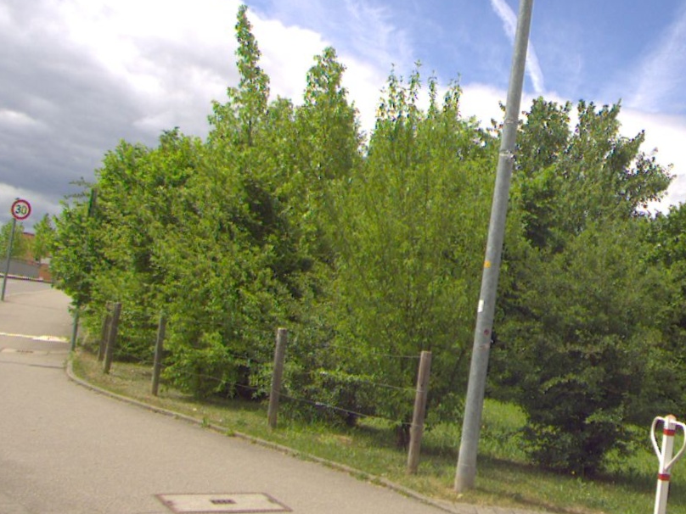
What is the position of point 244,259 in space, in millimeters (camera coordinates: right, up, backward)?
(-1280, -40, -11972)

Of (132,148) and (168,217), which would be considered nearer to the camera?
(168,217)

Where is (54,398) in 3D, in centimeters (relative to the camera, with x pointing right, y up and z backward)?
(-329, -162, -1057)

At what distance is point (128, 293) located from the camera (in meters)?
13.6

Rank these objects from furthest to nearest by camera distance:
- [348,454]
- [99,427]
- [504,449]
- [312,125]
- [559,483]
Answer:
[312,125], [504,449], [99,427], [348,454], [559,483]

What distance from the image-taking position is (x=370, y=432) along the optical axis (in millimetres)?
10436

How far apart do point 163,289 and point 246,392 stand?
2228mm

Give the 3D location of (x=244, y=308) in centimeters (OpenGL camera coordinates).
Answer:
(-124, -66, -1142)

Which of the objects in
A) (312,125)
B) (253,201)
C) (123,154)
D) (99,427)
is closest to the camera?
(99,427)

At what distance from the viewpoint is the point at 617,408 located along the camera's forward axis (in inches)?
332

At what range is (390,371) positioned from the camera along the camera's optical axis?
343 inches

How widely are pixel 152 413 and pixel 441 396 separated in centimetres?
342

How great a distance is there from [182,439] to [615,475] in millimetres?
4829

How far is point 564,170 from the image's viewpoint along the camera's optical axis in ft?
93.0

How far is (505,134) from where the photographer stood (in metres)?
7.12

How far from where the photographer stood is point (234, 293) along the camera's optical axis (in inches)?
460

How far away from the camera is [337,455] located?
8.14 metres

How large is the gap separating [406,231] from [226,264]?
4.45 metres

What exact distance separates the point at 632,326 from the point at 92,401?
6428mm

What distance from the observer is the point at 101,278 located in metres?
16.5

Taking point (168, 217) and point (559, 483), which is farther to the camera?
point (168, 217)

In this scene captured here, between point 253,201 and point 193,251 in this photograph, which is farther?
point 253,201

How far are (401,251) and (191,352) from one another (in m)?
3.05
